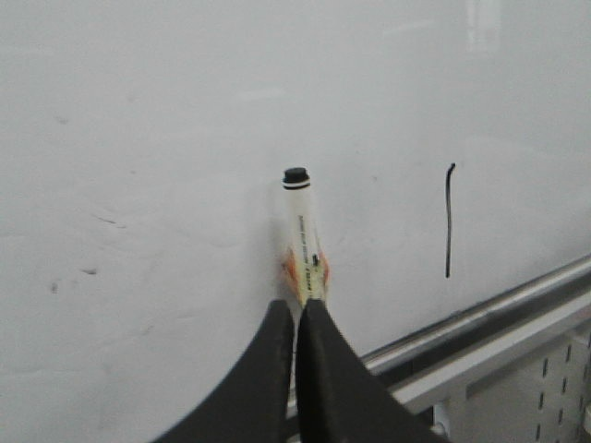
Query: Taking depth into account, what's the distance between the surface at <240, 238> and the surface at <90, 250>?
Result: 0.078 m
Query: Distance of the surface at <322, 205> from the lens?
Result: 0.283 m
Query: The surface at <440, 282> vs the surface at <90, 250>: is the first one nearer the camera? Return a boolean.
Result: false
